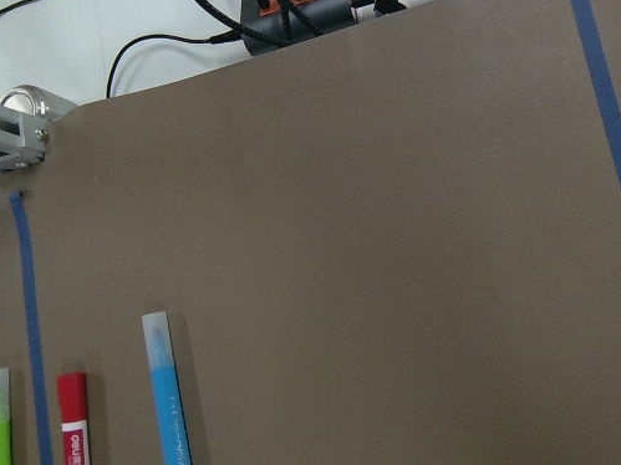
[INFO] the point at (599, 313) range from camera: 12.1 in.
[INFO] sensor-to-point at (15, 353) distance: 16.8 in.
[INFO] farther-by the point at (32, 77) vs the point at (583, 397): 10.9 in.
